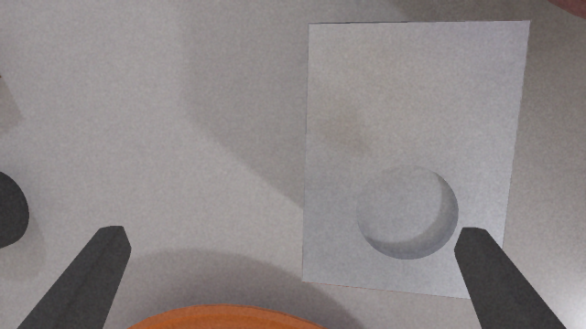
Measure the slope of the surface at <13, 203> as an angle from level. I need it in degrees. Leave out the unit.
90
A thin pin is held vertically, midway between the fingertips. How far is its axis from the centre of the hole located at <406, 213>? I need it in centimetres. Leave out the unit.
3.0
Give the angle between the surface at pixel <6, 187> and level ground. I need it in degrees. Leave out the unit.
90
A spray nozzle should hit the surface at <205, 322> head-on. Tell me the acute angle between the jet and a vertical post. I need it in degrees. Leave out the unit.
30
